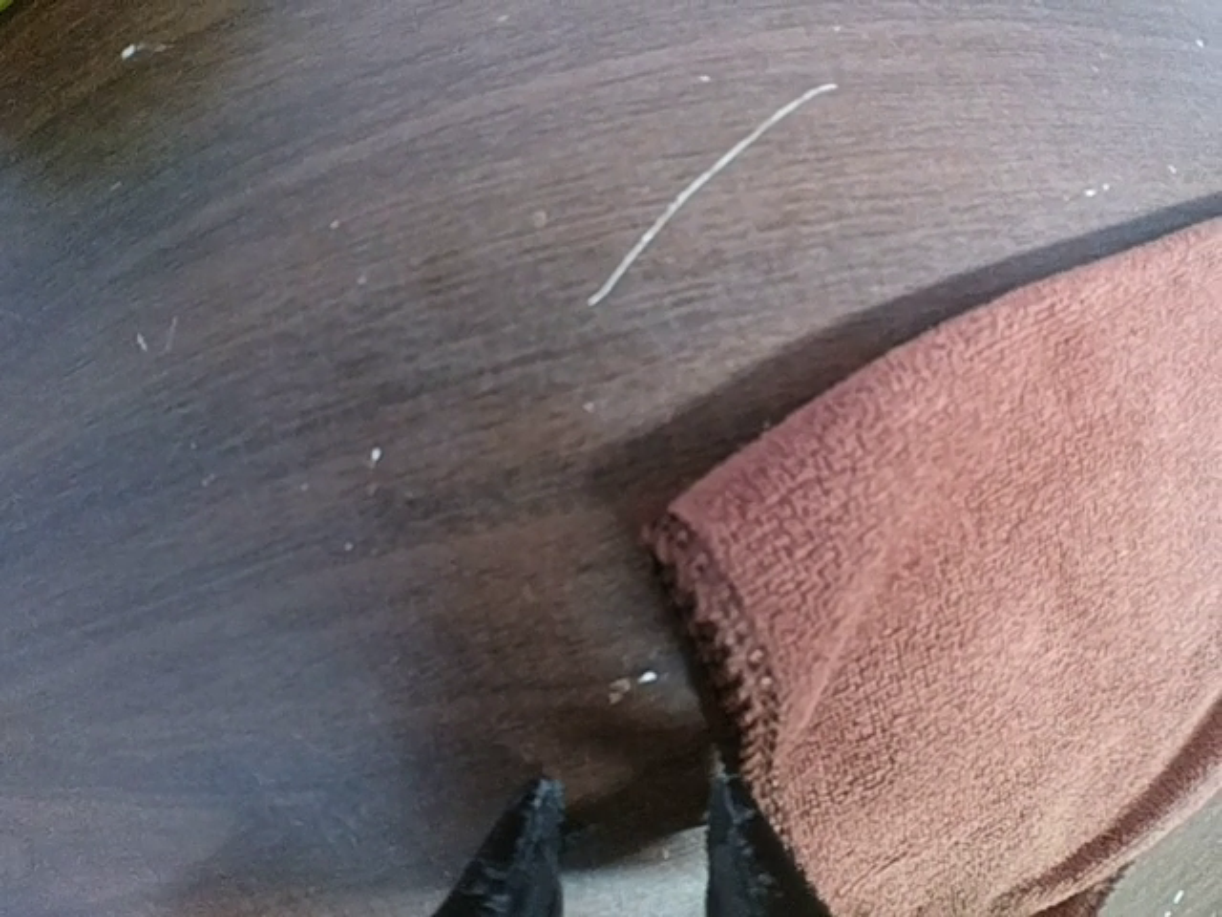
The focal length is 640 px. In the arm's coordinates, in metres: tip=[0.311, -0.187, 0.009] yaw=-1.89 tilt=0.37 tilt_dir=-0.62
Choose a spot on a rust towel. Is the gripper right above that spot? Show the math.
Rust towel: pixel (948, 583)
Spot straight below the gripper: (631, 800)
Error right in the image ≈ 0.053 m
Error up in the image ≈ 0.035 m
Image right, in the arm's axes = (cos(yaw), sin(yaw)) = (cos(-1.89), sin(-1.89)) = (-0.314, -0.949)
Image up, in the arm's axes = (-sin(yaw), cos(yaw)) = (0.949, -0.314)
Move = error right × image right + error up × image up = 0.053 × (-0.314, -0.949) + 0.035 × (0.949, -0.314) = (0.017, -0.061) m
Goal = tip + move = (0.311, -0.187) + (0.017, -0.061) = (0.328, -0.248) m
Distance to move = √(0.017² + (-0.061)²) = 0.063 m
Lined up (within 0.02 m)? 0.063 ≥ 0.02, so no
